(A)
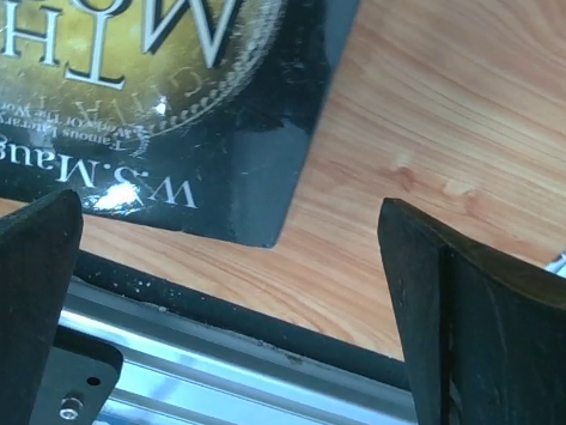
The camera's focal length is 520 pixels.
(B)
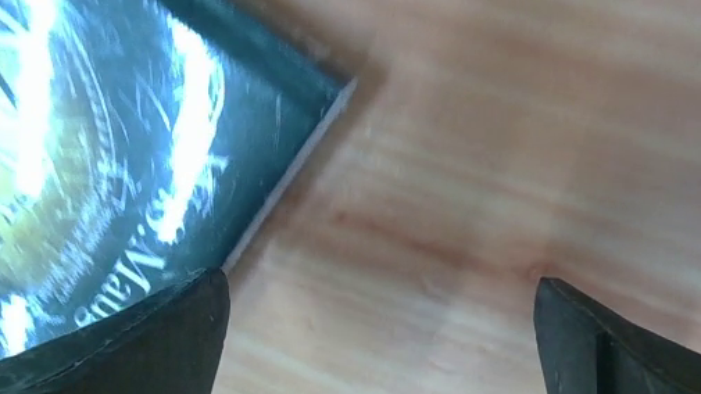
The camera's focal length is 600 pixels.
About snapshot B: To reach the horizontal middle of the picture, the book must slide right.
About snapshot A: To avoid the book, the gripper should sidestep right.
